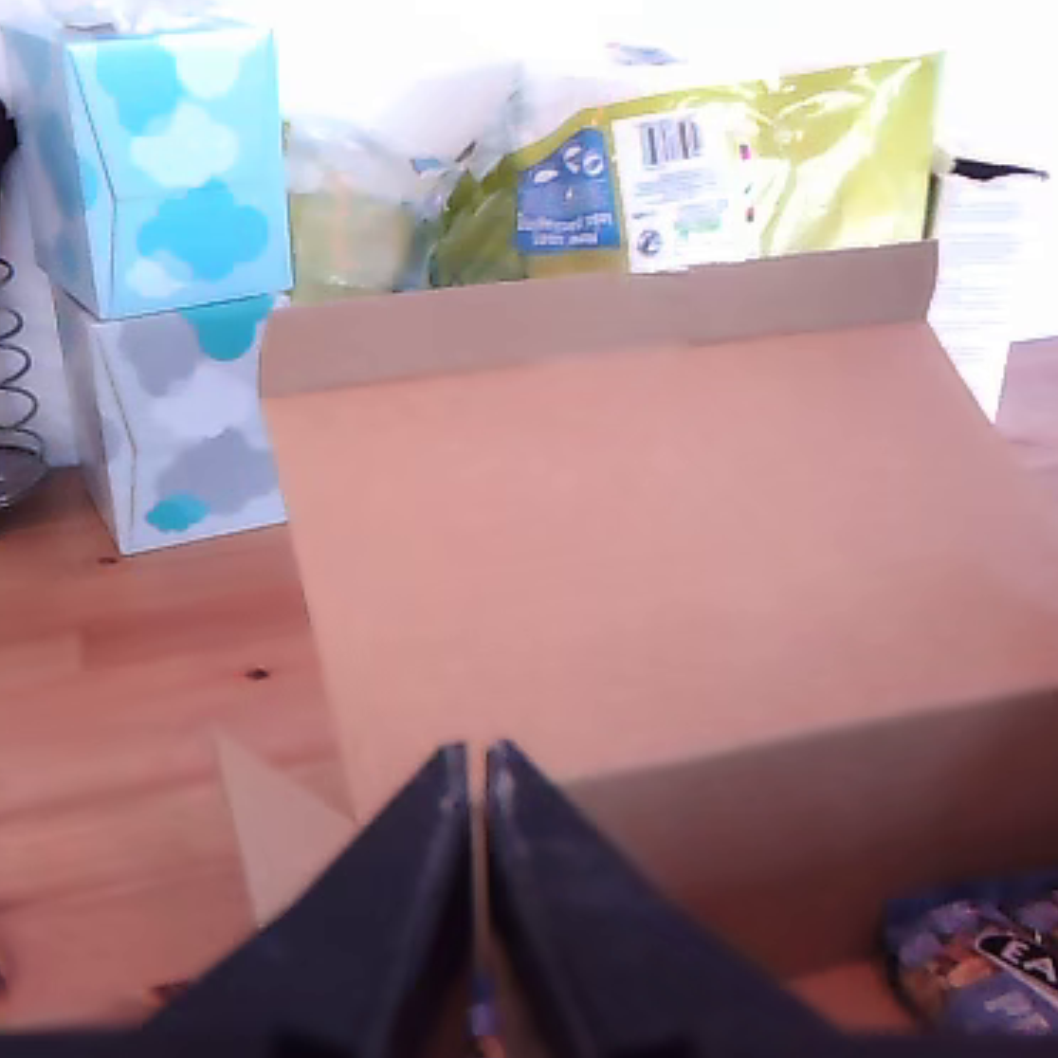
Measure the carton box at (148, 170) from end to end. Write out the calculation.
Physical size ≈ 11.4 cm
Opposite edges: (137, 38), (160, 311)
Size in the image = √((160 − 137)² + (311 − 38)²) = 274 px
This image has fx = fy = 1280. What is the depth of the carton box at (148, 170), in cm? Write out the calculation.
Depth = focal length × physical size ÷ size in the image = 1280 × 11.4 ÷ 274 = 53.3 cm
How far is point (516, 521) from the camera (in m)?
0.347
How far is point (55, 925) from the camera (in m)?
0.388
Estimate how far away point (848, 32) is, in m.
0.762
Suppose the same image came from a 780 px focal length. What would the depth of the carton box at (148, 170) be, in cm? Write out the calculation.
Depth = focal length × physical size ÷ size in the image = 780 × 11.4 ÷ 274 = 32.5 cm
